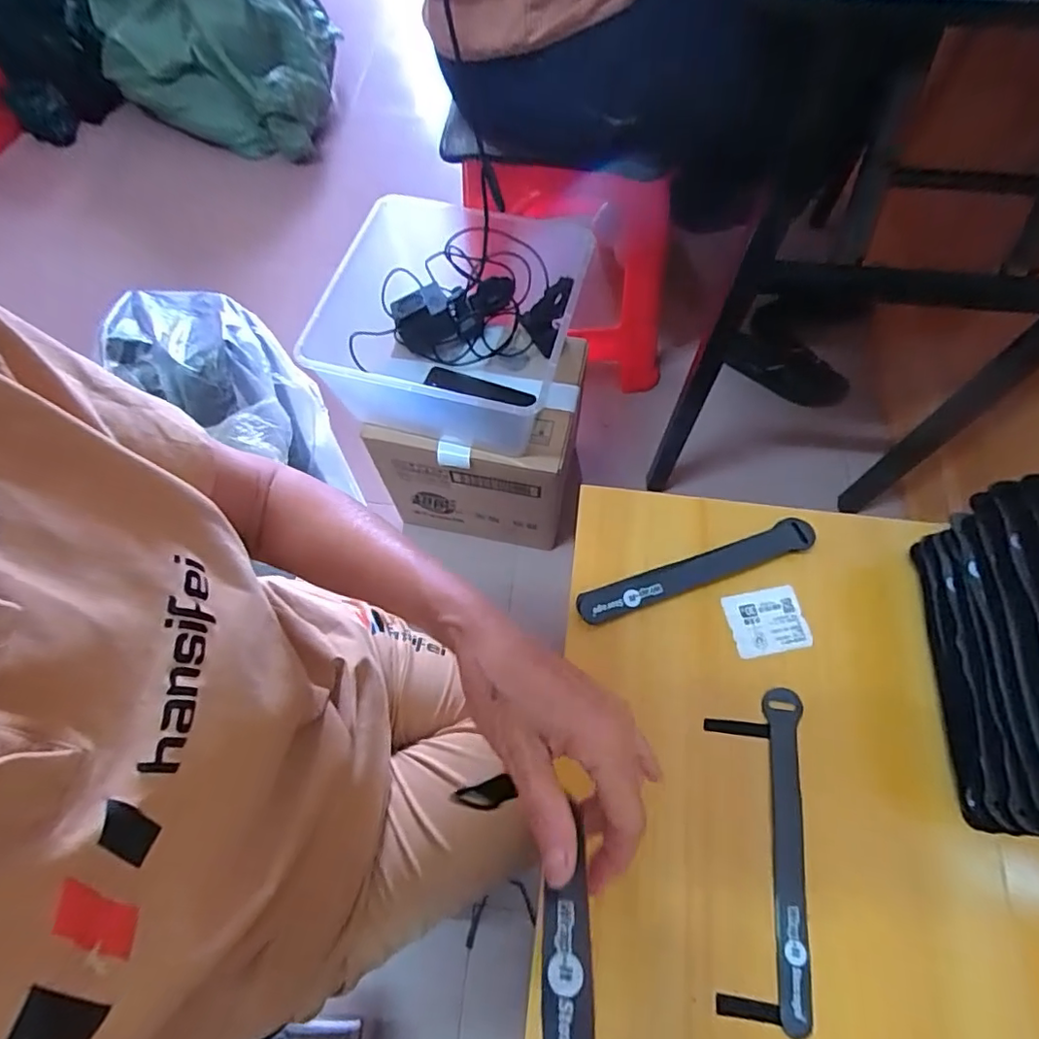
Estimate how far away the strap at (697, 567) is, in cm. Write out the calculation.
Endpoints: (577, 614), (813, 528)
Physical size ≈ 20.0 cm
Apparent size = sqrt((813 - 577)^2 + (614 - 528)^2) = 251 px
Focal length ≈ 560 px
Depth = focal length * physical size / apparent size = 560 * 20.0 / 251 = 44.6 cm
